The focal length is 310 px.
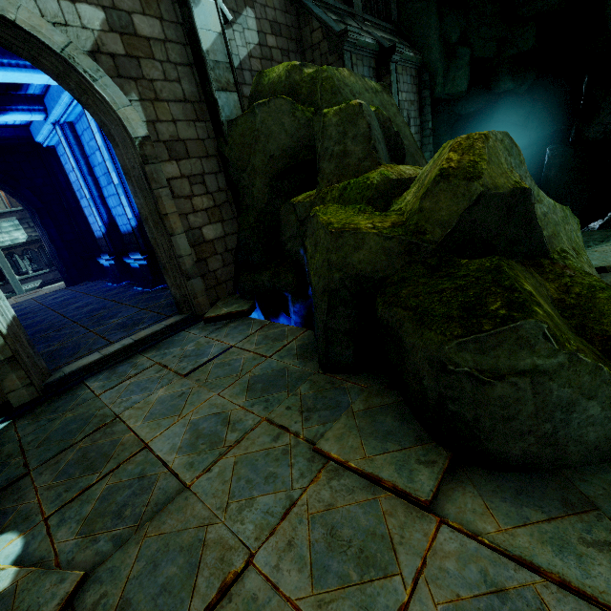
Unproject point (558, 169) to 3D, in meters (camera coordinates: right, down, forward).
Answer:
(15.51, -8.36, 18.77)

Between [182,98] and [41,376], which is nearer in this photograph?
[41,376]

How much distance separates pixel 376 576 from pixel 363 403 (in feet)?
4.81

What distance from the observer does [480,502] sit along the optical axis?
82.5 inches

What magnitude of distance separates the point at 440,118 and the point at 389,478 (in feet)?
59.9

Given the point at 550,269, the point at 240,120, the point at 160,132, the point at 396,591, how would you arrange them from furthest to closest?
the point at 240,120
the point at 160,132
the point at 550,269
the point at 396,591

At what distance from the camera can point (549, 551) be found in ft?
5.80

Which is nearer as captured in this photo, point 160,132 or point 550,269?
point 550,269

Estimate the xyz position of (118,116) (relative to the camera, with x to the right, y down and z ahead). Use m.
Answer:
(-3.14, -3.17, 5.14)

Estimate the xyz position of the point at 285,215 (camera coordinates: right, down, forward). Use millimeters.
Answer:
(-354, -1631, 5523)

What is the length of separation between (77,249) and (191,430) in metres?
14.6

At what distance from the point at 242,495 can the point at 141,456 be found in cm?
138

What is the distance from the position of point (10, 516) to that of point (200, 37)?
25.1ft

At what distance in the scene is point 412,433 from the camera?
2.65 metres

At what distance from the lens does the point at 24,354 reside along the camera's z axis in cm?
465

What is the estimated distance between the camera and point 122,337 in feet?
20.2

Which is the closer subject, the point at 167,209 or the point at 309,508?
the point at 309,508

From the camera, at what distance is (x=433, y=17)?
42.7ft

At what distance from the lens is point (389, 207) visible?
13.8ft

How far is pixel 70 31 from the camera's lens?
15.3 feet

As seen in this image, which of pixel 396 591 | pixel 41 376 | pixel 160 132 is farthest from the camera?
pixel 160 132

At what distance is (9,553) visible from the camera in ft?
8.16

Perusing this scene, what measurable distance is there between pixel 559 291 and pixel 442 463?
2098 millimetres
